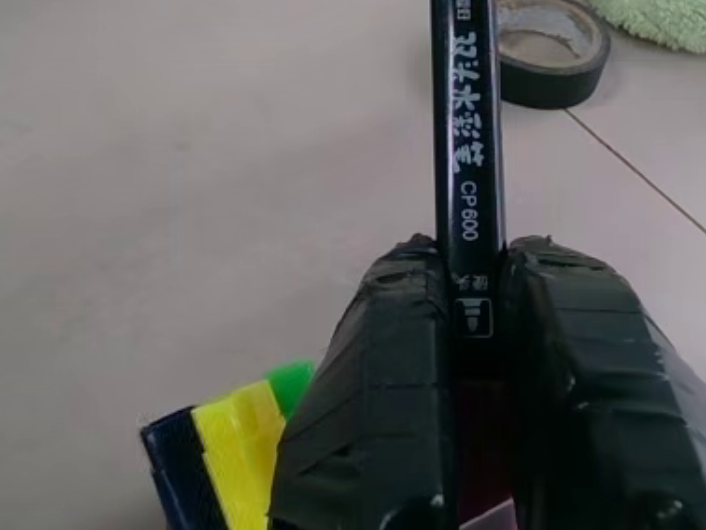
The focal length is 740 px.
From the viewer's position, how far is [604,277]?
0.261 feet

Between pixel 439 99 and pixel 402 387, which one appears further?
pixel 439 99

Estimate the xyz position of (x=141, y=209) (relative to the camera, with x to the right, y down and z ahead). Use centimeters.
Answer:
(-6.4, -1.7, 22.7)

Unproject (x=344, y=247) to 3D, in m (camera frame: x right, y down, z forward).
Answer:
(-0.002, -0.006, 0.220)

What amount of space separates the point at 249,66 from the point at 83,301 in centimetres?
10.7

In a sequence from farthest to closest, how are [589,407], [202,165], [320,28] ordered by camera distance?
[320,28] > [202,165] > [589,407]

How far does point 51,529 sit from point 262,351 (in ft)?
0.206

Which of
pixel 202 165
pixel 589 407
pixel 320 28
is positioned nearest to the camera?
pixel 589 407

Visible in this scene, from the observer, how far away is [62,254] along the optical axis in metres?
0.217

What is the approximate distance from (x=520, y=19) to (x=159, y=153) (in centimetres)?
14.1

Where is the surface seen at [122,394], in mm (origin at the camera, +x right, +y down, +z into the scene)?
(-58, 33, 193)

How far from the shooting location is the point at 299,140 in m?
0.245

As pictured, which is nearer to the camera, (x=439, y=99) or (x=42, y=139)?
(x=439, y=99)

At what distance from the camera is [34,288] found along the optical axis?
211mm

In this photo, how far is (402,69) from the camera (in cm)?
26.6

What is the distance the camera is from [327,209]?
22.8 centimetres

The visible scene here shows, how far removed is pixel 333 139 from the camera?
0.245 m

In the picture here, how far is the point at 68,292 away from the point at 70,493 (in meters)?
0.057

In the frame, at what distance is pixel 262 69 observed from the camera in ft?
0.868

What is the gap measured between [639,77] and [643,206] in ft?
0.214

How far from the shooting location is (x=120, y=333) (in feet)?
0.666

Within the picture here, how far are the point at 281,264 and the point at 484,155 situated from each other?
0.417 ft

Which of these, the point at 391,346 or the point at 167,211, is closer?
the point at 391,346
